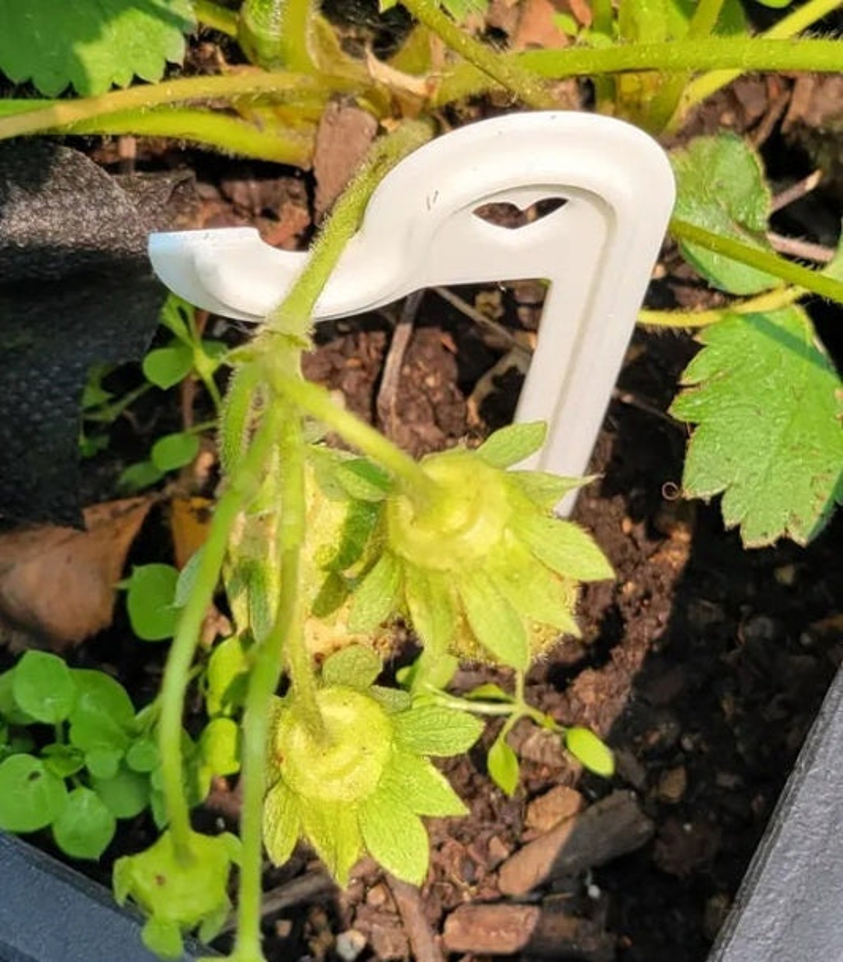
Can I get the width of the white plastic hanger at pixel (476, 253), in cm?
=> I'd estimate 6.7 centimetres.
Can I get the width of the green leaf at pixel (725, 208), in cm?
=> I'd estimate 1.5 centimetres.
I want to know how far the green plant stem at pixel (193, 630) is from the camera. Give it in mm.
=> Approximately 243 millimetres.
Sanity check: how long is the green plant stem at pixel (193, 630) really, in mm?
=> Probably 47 millimetres.
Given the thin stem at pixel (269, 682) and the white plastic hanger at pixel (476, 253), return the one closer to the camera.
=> The thin stem is closer to the camera.
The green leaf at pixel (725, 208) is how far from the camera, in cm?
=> The camera is 37.2 centimetres from the green leaf at pixel (725, 208).
